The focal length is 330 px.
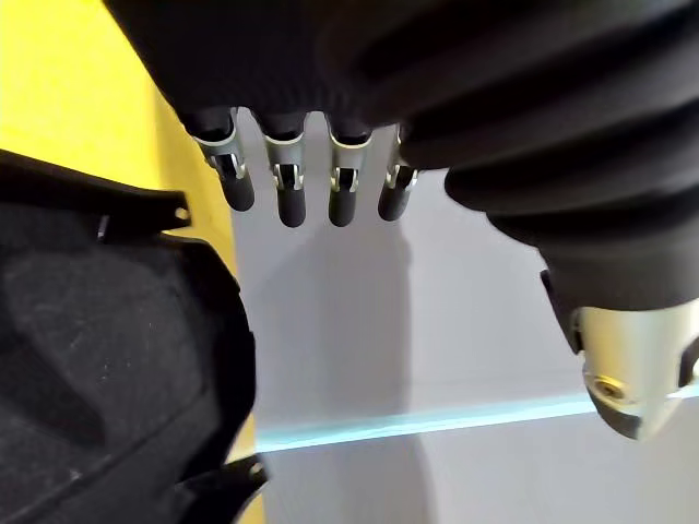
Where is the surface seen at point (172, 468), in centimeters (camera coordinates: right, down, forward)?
(-6.5, 6.9, 11.6)

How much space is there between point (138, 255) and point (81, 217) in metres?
0.024

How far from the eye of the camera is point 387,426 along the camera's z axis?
2.246 feet

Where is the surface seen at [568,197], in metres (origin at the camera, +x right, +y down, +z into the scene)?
(0.043, -0.015, 0.065)

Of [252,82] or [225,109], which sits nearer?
[252,82]

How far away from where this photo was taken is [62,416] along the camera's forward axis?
8.3cm

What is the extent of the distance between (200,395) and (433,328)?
0.611 meters

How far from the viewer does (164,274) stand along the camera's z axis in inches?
5.42

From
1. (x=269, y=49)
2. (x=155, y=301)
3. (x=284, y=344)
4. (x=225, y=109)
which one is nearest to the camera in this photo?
(x=269, y=49)

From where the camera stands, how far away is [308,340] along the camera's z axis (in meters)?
0.683

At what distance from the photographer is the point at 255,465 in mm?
120

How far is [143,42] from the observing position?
58mm

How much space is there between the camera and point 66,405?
0.085 meters

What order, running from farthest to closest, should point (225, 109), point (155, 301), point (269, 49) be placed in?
point (155, 301)
point (225, 109)
point (269, 49)

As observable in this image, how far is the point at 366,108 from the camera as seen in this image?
0.070 metres

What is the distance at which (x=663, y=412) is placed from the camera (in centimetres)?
19.2

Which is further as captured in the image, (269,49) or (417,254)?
(417,254)

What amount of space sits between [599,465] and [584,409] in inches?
4.94

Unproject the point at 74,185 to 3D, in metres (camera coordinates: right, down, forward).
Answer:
(-0.104, -0.033, 0.120)

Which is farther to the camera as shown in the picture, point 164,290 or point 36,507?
point 164,290

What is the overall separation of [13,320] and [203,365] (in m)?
0.082

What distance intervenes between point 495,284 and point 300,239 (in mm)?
440
